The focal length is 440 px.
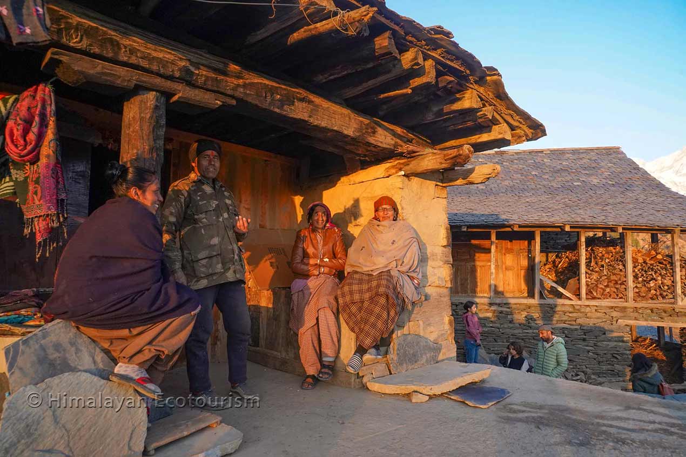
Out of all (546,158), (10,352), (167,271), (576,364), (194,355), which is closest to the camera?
(10,352)

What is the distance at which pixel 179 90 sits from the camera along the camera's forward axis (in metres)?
3.04

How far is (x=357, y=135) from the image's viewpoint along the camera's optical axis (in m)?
4.29

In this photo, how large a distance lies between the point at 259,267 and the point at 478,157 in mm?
15558

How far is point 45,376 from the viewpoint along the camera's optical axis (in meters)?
2.10

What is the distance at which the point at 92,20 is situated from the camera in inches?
103

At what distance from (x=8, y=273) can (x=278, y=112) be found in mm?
2603

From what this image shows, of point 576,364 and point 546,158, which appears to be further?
point 546,158

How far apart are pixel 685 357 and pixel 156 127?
16.6 meters

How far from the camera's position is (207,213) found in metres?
3.49

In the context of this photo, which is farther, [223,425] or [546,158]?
[546,158]

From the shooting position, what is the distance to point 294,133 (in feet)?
16.7

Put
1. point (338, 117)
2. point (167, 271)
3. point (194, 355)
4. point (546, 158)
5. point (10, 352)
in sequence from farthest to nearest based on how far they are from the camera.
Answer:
1. point (546, 158)
2. point (338, 117)
3. point (194, 355)
4. point (167, 271)
5. point (10, 352)

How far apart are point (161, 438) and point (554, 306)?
43.1 ft

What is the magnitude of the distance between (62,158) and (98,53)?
164 cm

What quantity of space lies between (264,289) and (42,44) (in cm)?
308

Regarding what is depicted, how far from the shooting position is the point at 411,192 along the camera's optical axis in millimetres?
5062

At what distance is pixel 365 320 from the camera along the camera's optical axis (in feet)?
13.3

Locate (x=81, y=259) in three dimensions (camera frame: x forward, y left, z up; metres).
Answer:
(2.23, 1.32, -0.16)

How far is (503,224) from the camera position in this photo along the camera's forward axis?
502 inches

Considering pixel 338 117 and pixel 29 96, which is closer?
pixel 29 96

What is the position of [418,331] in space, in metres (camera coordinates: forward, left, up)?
(4.73, -0.81, -1.10)

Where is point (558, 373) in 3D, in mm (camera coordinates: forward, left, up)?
(7395, -3613, -2428)
